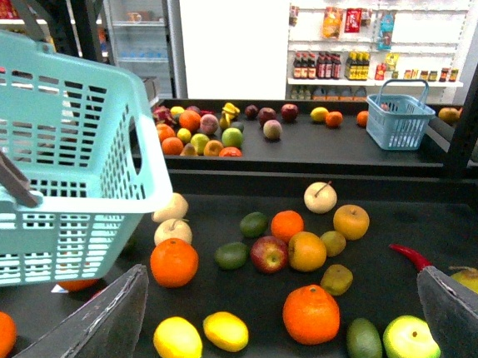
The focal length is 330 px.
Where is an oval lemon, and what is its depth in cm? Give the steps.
Location: (226, 330)
Edge pixels: (206, 318), (247, 345)
Size in pixels = √((247 − 206)² + (345 − 318)²) = 49 px
True size ≈ 8.4 cm
Depth = focal length × true size ÷ size in pixels = 330 × 8.4 ÷ 49 = 56.6 cm
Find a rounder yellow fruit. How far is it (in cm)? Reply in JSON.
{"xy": [177, 340], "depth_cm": 51.5}
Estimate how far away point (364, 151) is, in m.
1.24
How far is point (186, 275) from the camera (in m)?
0.65
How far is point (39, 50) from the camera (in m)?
0.44
